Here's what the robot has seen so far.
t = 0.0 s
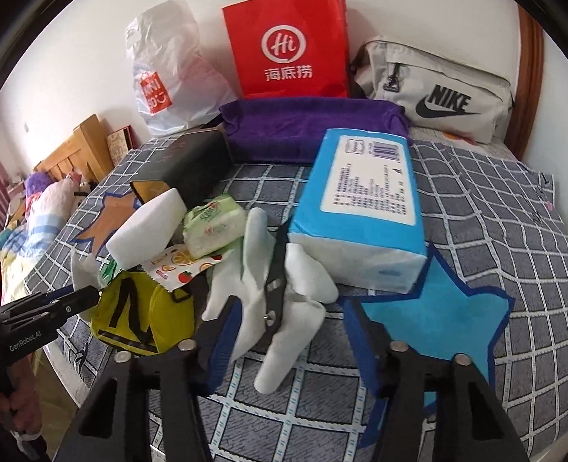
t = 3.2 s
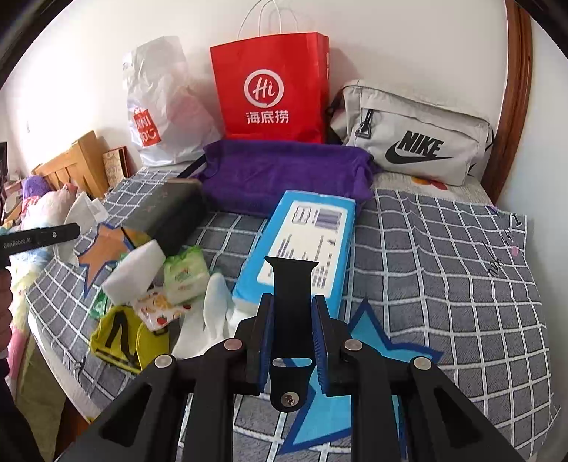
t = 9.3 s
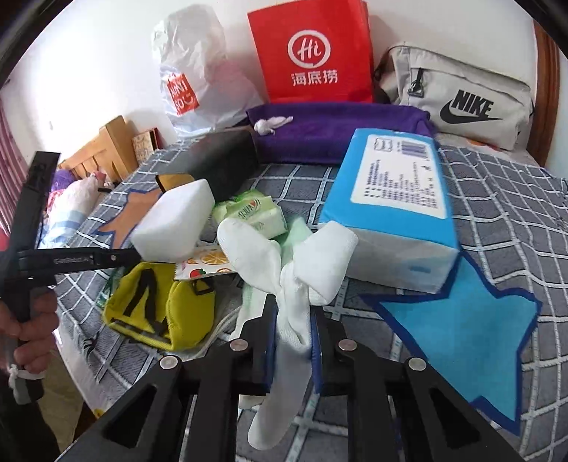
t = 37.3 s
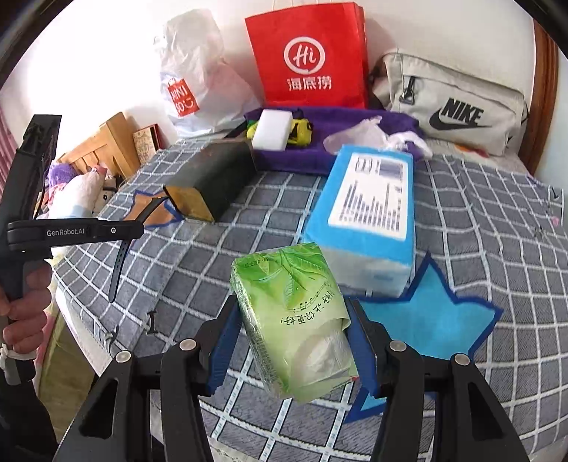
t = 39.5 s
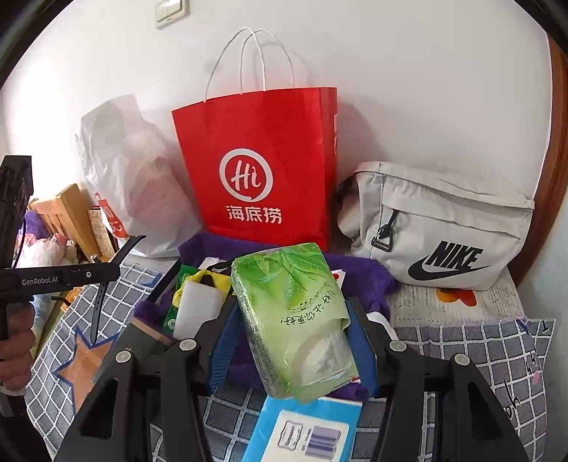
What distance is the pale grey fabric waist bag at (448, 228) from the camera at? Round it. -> I'd estimate 26 cm.
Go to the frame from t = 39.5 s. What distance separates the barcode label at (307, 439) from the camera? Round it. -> It's roughly 13 cm from the lens.
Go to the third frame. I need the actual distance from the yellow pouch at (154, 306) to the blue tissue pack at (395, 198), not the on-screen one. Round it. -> Just about 20 cm.
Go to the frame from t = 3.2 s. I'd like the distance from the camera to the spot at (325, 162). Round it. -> 44 cm from the camera.
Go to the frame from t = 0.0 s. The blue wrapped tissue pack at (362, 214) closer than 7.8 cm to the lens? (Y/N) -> N
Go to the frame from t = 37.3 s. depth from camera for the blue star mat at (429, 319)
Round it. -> About 16 cm.
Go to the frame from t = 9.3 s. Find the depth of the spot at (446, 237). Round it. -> I'd say 11 cm.
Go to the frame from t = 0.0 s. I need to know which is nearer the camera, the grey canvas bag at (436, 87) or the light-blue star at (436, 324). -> The light-blue star.
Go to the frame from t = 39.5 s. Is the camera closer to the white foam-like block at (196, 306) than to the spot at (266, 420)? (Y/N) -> N
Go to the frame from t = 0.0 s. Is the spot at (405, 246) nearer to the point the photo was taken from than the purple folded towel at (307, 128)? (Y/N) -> Y
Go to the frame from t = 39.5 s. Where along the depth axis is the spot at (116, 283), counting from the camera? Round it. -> The spot at (116, 283) sits about 37 cm away.
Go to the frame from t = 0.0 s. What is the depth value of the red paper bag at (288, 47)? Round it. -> Around 33 cm.
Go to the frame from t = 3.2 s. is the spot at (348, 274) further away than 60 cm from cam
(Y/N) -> N
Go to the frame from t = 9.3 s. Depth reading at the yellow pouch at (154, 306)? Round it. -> Roughly 16 cm from the viewpoint.
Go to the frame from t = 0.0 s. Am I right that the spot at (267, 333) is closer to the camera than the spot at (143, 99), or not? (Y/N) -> Y
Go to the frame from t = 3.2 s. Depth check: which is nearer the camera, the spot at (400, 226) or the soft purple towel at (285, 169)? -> Closer: the spot at (400, 226)
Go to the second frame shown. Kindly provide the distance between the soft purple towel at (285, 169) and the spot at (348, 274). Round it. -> Around 26 cm, point to point.
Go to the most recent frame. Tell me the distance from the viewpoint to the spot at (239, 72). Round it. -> Approximately 33 cm.
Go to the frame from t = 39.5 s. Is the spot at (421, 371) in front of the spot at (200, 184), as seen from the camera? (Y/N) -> Y
